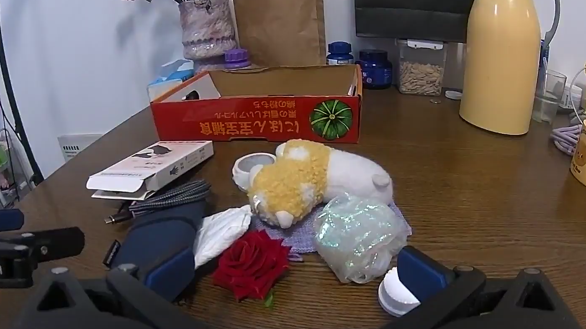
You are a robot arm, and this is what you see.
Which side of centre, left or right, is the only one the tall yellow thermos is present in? Right
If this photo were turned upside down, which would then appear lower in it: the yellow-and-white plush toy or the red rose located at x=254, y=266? The yellow-and-white plush toy
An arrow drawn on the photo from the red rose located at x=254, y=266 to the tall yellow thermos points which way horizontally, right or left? Right
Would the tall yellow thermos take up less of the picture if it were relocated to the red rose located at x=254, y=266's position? No
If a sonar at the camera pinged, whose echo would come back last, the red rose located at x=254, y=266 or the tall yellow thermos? The tall yellow thermos
